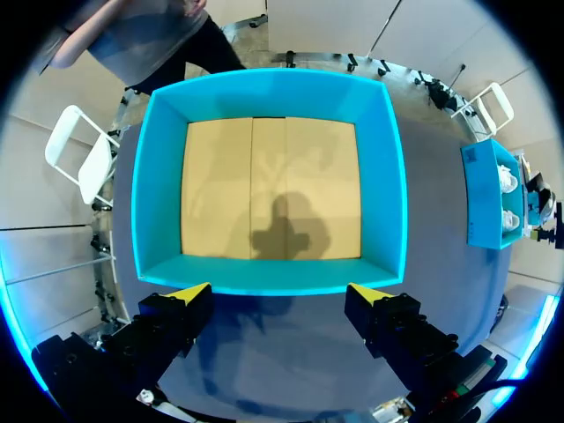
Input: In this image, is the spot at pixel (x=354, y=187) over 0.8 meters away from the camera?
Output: Nope
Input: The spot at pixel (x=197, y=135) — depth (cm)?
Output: 33.5 centimeters
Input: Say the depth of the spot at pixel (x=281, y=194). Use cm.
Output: 33.9 centimeters
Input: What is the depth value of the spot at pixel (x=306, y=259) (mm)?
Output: 339 millimeters
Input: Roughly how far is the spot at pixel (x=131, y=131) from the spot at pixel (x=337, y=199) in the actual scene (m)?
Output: 0.539 meters
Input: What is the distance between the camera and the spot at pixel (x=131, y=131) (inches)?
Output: 13.4 inches
